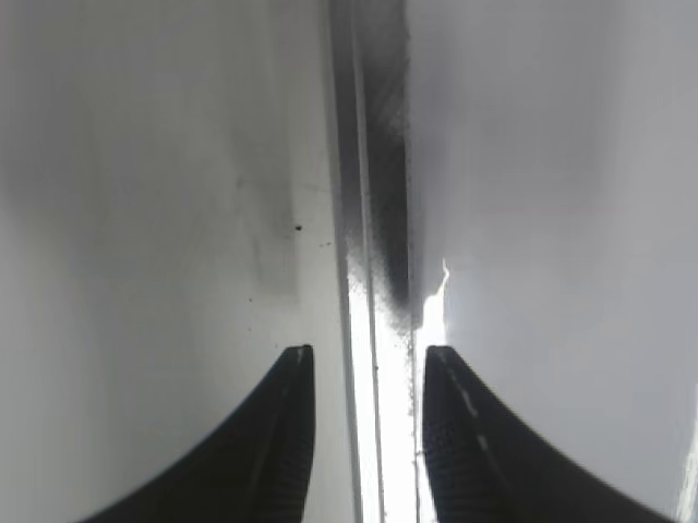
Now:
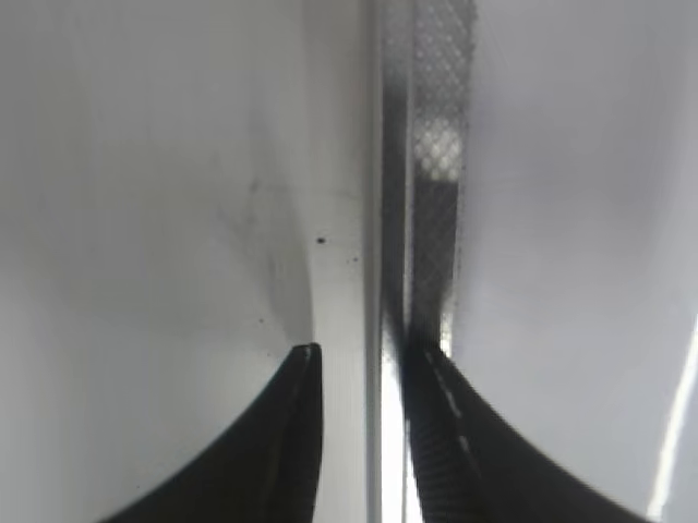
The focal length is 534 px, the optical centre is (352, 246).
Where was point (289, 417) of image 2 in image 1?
on the gripper
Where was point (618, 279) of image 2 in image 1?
[570, 257]
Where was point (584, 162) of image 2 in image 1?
[535, 159]
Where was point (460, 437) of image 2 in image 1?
on the gripper
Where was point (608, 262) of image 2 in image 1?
[560, 242]
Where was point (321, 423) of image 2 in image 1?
on the gripper
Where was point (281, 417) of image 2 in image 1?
on the gripper
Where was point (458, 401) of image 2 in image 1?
on the gripper
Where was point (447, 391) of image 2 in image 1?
on the gripper
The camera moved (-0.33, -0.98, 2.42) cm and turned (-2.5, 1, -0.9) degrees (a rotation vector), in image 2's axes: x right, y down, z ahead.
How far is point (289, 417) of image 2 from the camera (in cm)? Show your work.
In image 1: it moves with the camera, so can't triangulate
Estimated depth ≈ 8.6 cm
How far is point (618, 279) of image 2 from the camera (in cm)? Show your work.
In image 1: (570, 257)
Lens distortion: small
Without the rotation = (570, 257) rotated by (2.5, -1, 0.9) degrees = (559, 237)
Shift in x = 559 - 618 = -59 px
Pixels from centre = 559 - 352 = 207 px
Depth = (focal length · move right - pixels from centre · move ahead) / shift = (534 · (-0.33) - 207 · 2.42) / (-59) = (-176.22 - 500.94) / (-59) = -677.16 / (-59) = 11.5 cm
